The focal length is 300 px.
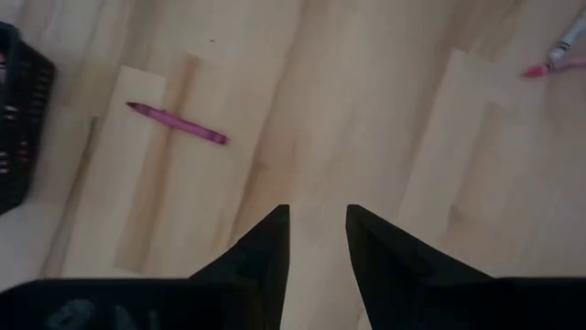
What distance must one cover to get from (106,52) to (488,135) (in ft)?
1.141

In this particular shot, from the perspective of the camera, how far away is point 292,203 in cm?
26.7

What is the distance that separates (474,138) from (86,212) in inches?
14.04

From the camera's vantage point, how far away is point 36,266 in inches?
10.47

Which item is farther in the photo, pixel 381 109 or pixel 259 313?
pixel 381 109

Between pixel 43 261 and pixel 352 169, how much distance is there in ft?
0.956

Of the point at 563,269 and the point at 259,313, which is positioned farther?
the point at 563,269

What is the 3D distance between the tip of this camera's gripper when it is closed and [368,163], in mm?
168

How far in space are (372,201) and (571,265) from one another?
20.0cm

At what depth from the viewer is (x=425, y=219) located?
27.1 centimetres

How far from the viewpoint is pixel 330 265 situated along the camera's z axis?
0.890 ft

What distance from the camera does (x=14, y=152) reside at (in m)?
0.230

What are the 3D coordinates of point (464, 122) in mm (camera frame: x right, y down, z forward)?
(153, -41, 266)

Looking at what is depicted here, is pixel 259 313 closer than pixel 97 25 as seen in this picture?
Yes

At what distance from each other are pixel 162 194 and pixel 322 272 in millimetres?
161

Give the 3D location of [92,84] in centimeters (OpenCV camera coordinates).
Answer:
(-17.8, -7.3, 25.8)

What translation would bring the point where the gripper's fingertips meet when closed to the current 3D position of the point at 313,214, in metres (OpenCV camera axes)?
(0.006, 0.023, 0.159)

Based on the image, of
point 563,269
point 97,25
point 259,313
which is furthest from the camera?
point 563,269

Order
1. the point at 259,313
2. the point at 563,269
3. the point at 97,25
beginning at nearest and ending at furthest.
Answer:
the point at 259,313
the point at 97,25
the point at 563,269

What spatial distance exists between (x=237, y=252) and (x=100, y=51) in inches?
10.76

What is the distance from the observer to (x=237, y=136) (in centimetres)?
26.3

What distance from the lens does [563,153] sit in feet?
0.886

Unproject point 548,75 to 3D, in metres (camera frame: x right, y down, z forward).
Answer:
(0.228, -0.083, 0.265)

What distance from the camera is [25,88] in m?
0.223

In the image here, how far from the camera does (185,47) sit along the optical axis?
25.8 cm

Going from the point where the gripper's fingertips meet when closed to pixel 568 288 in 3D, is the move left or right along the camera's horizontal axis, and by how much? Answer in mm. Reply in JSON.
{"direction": "right", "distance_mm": 22}

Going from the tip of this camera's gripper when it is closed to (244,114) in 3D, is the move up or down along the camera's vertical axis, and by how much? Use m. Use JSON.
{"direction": "up", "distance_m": 0.066}
